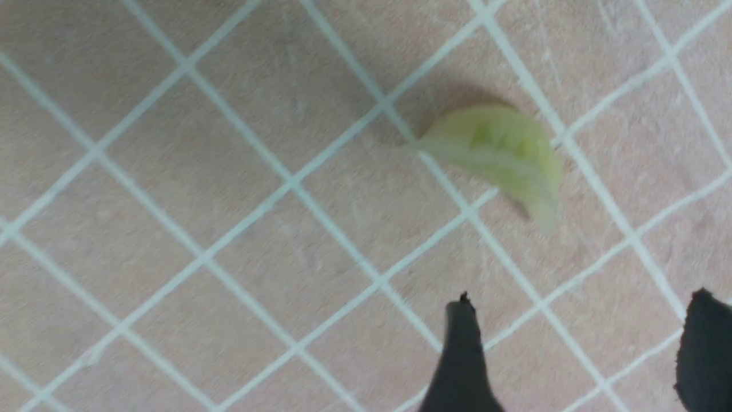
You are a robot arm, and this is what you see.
1. The spot at (x=322, y=140) is how far from the light-green dumpling seen at (x=497, y=154)?
[1] 5 inches [2] 2 inches
[2] 2 inches
2. distance from camera to the spot at (x=322, y=140)?
[1] 7 inches [2] 4 inches
[1] 7 inches
3. I need the actual distance from the spot at (x=485, y=75) to the spot at (x=220, y=230), not the on-screen one.
[1] 7 inches [2] 4 inches [3] 2 inches
[2] 4 inches
4. Give me the depth of the light-green dumpling seen at (x=497, y=154).
[1] 11 inches [2] 6 inches
[2] 6 inches
5. Depth of the spot at (x=70, y=38) from the viewer?
[1] 6 inches [2] 4 inches
[1] 6 inches
6. Check if the spot at (x=54, y=131) is closer to camera than the spot at (x=313, y=348).
[1] No [2] Yes
[2] Yes
7. Compute the norm of the vector from the spot at (x=313, y=348) to the spot at (x=70, y=38).
[1] 51 inches [2] 5 inches [3] 11 inches [4] 24 inches
[2] 5 inches
